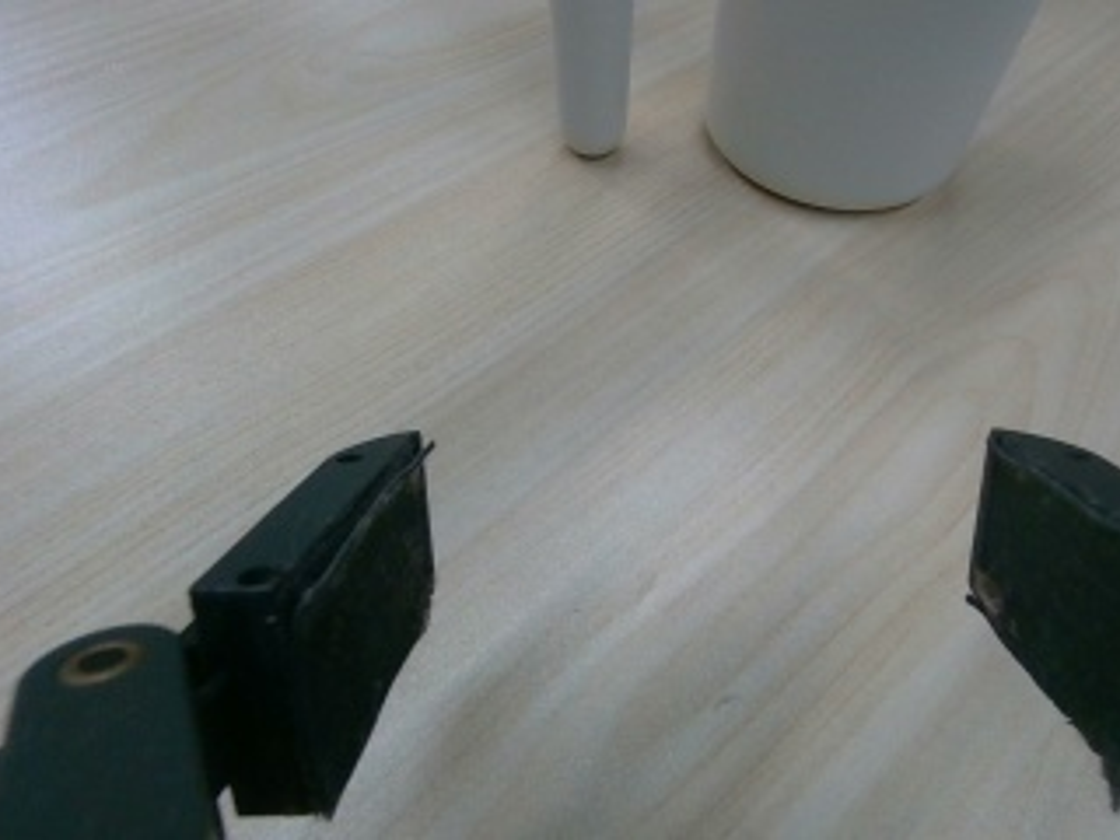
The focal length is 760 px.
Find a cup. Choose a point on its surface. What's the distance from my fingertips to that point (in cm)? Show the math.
Where the fingertips would meet: pixel (709, 470), depth ≈ 11.4 cm
Cup: pixel (855, 89), depth ≈ 17.2 cm
Ahead = object depth − fingertip depth = 17.2 − 11.4 = 5.8 cm
Right of the fingertips ≈ 3.8 cm
Down from the fingertips ≈ -8.3 cm
Straight-line distance = √(ahead² + right² + down²) = √(5.8² + 3.8² + (-8.3)²) = 10.8 cm
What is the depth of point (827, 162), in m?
0.186
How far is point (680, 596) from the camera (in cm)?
13.3
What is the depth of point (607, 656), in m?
0.126
